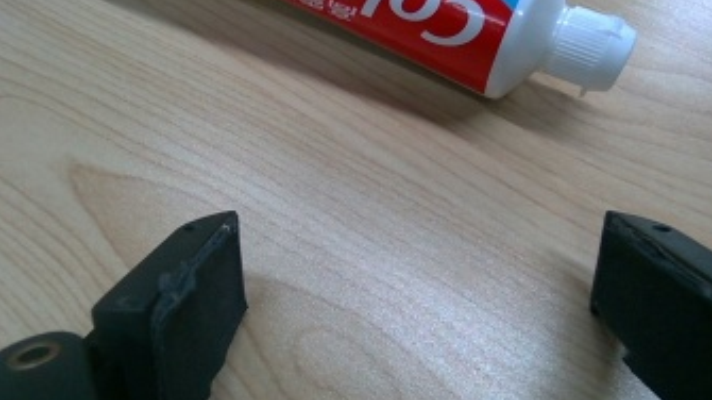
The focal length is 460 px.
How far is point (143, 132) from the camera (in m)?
0.129
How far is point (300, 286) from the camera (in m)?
0.107
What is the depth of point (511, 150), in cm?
12.4
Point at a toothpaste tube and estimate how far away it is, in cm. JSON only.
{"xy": [472, 15], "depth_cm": 10.6}
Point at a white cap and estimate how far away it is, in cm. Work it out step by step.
Location: (591, 45)
Endpoints: (555, 34), (623, 64)
Span in pixels = sqrt((623 - 555)^2 + (64 - 34)^2) = 74 px
Actual span: about 1.7 cm
Depth = focal length * actual span / span in pixels = 460 * 1.7 / 74 = 10.6 cm
